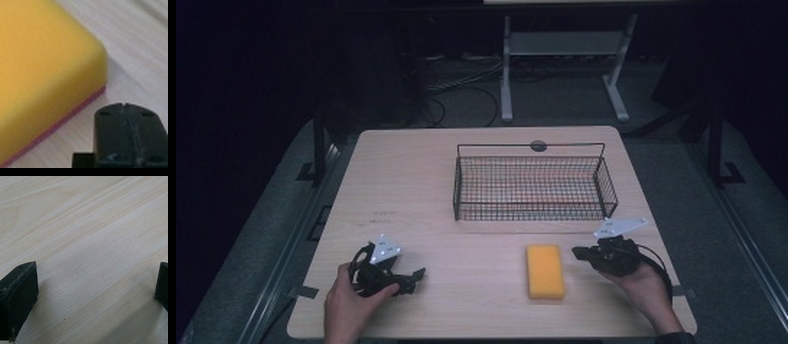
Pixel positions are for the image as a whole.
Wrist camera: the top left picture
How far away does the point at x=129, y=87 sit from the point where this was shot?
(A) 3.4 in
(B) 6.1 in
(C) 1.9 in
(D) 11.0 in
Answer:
(B) 6.1 in
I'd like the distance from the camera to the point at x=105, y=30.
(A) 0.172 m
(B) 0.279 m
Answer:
(A) 0.172 m
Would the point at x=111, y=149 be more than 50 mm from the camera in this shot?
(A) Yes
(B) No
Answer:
(A) Yes
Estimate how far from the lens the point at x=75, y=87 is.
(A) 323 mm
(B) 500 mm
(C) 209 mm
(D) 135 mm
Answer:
(D) 135 mm
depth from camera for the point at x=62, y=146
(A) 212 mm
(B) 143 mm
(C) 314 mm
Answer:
(B) 143 mm
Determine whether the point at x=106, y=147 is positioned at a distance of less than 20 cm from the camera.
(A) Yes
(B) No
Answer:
(A) Yes
